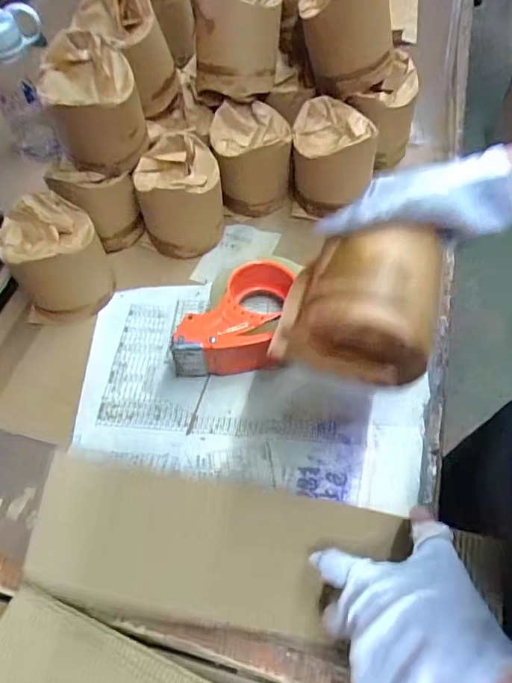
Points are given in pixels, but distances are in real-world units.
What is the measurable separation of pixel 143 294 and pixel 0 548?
1.032 feet

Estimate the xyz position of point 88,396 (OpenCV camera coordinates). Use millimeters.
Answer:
(-182, 60, 516)

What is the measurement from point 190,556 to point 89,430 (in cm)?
17.8

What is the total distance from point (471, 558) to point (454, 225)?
0.249 meters

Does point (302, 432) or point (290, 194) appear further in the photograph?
point (290, 194)

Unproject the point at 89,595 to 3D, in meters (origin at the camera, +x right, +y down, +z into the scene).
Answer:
(-0.137, 0.209, 0.391)

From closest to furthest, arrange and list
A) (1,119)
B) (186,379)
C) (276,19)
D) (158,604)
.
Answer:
1. (158,604)
2. (186,379)
3. (276,19)
4. (1,119)

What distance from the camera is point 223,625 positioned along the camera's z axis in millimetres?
394

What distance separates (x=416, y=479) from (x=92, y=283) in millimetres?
430

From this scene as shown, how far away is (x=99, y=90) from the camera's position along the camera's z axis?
1.730 ft

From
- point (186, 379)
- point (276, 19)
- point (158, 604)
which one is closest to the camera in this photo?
point (158, 604)

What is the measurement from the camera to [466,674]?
0.260m

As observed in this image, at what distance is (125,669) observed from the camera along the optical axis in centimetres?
37.8

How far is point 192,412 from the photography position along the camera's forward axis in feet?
1.671

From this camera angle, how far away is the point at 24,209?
1.744 feet

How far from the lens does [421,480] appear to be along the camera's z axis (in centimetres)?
45.7

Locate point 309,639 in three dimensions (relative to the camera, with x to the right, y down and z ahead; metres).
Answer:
(0.044, 0.246, 0.393)

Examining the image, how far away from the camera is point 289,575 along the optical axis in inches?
15.83

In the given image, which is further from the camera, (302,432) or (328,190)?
(328,190)

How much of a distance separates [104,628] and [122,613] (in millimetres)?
16

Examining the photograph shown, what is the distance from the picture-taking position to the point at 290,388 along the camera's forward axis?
1.677ft

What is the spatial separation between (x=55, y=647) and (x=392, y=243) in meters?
0.412

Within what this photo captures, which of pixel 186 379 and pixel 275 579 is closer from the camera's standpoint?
pixel 275 579
